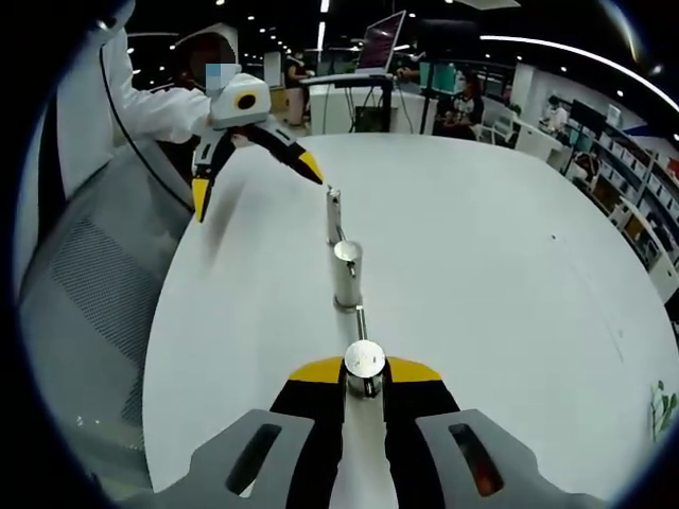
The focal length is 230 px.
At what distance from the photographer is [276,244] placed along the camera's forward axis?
0.245m

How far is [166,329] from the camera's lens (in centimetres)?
16.2

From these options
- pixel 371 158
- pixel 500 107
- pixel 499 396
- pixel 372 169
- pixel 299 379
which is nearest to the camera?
pixel 299 379

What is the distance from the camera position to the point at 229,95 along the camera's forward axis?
174 millimetres

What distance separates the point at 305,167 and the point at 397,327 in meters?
0.216

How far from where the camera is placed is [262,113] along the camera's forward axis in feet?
0.745

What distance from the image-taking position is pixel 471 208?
1.018 ft

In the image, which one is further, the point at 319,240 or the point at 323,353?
the point at 319,240

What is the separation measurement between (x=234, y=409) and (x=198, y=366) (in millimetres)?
51

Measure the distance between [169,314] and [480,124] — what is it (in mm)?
2591

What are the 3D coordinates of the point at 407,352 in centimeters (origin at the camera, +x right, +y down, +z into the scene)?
(4.3, 7.3, 16.5)

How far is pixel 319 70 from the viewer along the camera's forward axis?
3.244 metres

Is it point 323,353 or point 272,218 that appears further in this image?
point 272,218

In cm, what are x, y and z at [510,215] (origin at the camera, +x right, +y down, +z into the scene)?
(26.4, -7.5, 30.9)

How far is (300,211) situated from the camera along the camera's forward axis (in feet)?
0.947

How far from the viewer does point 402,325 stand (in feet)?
0.595

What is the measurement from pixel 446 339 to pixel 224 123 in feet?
1.083

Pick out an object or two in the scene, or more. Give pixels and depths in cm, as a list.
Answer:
- desk (477, 232): 27.0 cm
